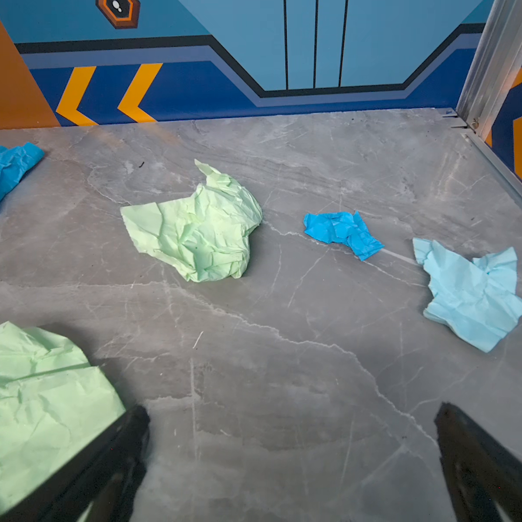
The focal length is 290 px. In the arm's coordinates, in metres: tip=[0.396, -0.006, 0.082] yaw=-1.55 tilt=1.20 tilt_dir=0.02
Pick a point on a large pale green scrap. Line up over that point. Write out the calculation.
Large pale green scrap: at (193, 231)
Going straight down, the gripper lands at: (291, 462)
Offset right in the picture ≈ -0.066 m
Offset up in the picture ≈ 0.124 m
Picture right, in the arm's axes = (cos(yaw), sin(yaw)) = (cos(-1.55), sin(-1.55)) = (0.021, -1.000)
Picture up, in the arm's axes = (-sin(yaw), cos(yaw)) = (1.000, 0.021)
Move = offset right × picture right + offset up × picture up = -0.066 × (0.021, -1.000) + 0.124 × (1.000, 0.021) = (0.123, 0.069) m
Goal = tip + move = (0.396, -0.006) + (0.123, 0.069) = (0.519, 0.063) m
Length of the move = √(0.123² + 0.069²) = 0.141 m
Lined up already (within 0.02 m)? 0.141 ≥ 0.02, so no
